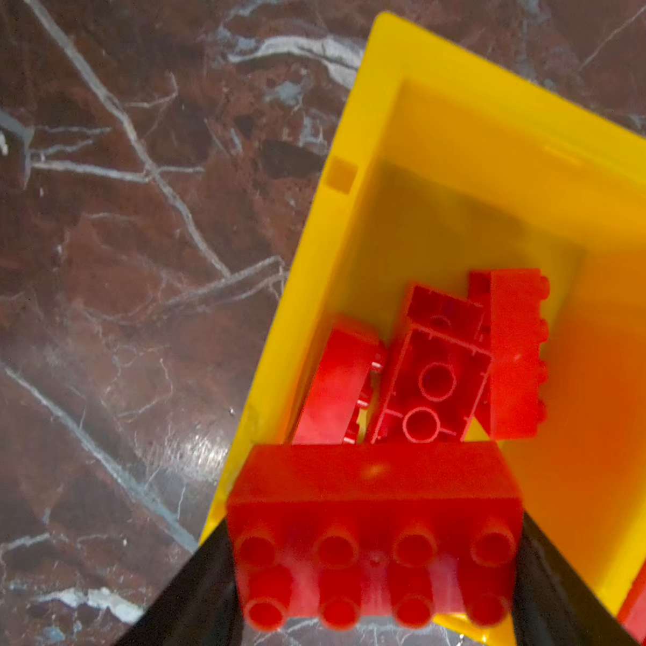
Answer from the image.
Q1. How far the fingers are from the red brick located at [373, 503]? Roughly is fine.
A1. 0.03 meters.

